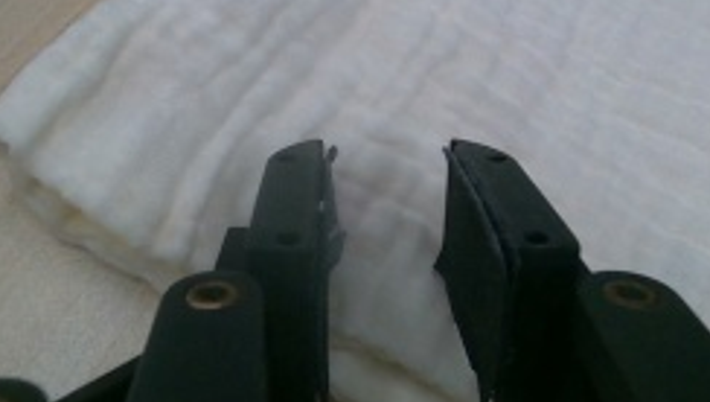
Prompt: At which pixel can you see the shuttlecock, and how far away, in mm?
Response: There isn't a shuttlecock in this view.

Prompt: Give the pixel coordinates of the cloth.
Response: column 525, row 50

